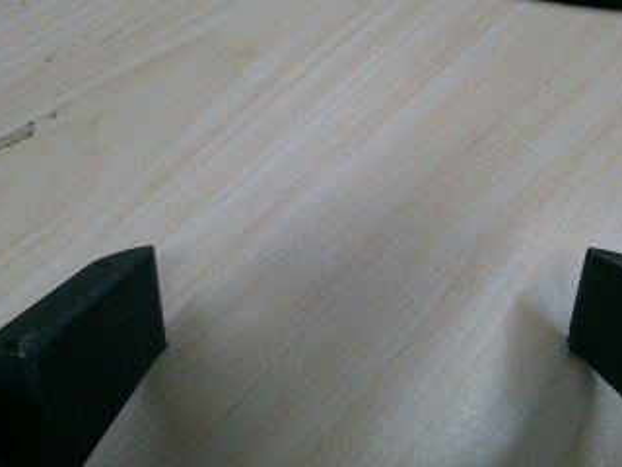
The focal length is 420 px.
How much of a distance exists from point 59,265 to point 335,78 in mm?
95

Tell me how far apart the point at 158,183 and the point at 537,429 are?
11.1cm

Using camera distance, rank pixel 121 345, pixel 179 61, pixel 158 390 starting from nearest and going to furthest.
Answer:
pixel 121 345, pixel 158 390, pixel 179 61

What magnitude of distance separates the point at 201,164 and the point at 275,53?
0.049m

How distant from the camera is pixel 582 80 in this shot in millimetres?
132

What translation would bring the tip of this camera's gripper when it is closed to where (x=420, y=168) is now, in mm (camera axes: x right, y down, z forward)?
(17, -26, 6)

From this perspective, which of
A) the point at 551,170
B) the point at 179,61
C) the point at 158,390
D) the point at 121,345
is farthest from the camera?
the point at 179,61

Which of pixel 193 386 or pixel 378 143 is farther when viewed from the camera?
pixel 378 143

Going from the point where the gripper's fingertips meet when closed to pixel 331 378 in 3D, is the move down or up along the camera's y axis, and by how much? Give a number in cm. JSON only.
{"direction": "down", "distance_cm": 2.5}

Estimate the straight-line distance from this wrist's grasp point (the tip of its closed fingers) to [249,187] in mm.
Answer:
37

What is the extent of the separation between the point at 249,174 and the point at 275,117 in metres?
0.021

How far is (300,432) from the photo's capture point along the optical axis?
9.0cm

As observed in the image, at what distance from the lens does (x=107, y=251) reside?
110mm

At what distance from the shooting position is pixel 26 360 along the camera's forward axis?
54 millimetres

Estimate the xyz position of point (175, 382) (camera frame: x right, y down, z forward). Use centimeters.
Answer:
(-3.0, 3.3, 9.5)

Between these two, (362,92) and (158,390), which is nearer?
(158,390)

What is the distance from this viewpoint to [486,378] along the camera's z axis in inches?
3.64

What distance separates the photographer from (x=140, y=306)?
7.9 centimetres

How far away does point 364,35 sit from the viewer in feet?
0.472

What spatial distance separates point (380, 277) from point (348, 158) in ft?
0.121

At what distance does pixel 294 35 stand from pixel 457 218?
85 mm

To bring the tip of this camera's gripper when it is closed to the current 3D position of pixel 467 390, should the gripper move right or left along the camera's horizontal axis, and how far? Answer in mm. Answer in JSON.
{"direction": "right", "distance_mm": 20}

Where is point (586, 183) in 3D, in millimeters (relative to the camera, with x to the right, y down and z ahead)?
(77, -14, 114)

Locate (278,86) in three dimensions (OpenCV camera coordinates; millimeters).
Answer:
(-10, -46, 134)

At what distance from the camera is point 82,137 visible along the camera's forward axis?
0.418 ft

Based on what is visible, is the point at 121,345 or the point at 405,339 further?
the point at 405,339

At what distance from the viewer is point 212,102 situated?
13.2cm
